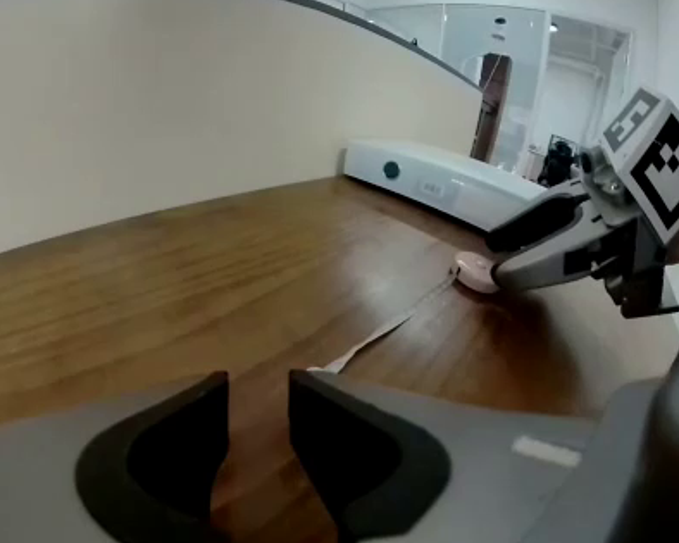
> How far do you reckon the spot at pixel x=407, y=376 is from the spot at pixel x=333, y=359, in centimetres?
4.5
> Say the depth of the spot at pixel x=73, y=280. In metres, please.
0.137
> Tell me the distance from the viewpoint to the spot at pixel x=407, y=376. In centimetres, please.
15.3
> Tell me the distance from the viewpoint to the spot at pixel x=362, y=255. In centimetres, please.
24.8
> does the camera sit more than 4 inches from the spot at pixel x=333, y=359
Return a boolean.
True
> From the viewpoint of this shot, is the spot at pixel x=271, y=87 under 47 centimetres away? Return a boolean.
True
